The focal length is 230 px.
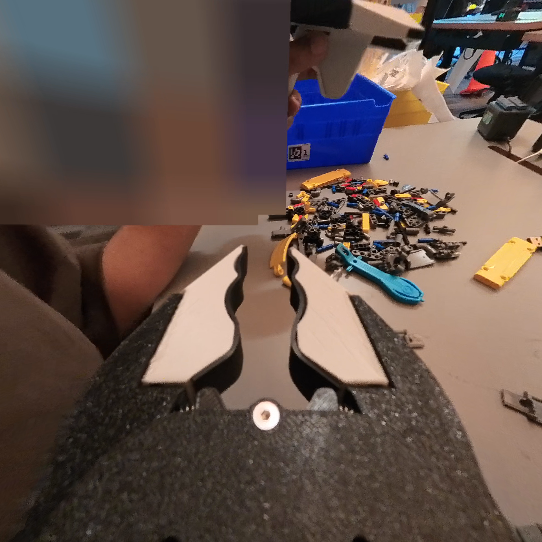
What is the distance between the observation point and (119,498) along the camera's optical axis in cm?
4.0

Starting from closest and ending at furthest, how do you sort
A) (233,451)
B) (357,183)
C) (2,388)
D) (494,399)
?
(233,451) < (2,388) < (494,399) < (357,183)

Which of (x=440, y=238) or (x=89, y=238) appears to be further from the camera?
(x=89, y=238)

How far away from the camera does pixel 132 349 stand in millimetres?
72

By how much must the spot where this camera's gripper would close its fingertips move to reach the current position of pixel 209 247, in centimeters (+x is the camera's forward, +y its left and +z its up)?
(15.4, 8.3, 1.7)

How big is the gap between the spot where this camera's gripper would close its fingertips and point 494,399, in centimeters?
20.0

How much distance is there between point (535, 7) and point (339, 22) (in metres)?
5.278

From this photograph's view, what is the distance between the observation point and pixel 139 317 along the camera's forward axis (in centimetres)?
25.3

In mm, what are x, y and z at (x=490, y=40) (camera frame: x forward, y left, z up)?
(1592, -1538, 1613)

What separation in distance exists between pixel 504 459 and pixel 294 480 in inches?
7.80

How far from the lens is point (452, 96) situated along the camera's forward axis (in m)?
3.057

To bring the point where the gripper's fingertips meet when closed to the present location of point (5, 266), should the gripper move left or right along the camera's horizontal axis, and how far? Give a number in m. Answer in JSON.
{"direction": "left", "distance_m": 0.209}

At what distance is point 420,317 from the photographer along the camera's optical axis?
0.217 meters

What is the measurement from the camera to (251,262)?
0.923ft

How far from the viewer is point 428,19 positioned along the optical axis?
40.27 inches

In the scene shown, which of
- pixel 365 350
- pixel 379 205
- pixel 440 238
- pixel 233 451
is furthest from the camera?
pixel 379 205

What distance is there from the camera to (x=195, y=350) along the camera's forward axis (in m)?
0.071

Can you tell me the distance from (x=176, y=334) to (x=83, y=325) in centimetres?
22.4

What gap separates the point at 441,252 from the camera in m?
0.257

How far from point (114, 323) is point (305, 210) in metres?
0.279

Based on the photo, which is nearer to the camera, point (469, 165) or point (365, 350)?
point (365, 350)

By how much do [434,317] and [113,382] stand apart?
0.827 ft

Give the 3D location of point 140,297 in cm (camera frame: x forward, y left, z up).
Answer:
(25.0, 14.3, -2.9)

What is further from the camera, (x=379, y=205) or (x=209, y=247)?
(x=379, y=205)

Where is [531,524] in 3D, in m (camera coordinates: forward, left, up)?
(0.128, -0.147, -0.143)

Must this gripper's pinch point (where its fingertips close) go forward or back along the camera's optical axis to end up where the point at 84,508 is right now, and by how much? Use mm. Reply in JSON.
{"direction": "back", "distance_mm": 113}

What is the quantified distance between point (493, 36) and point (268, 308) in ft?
8.657
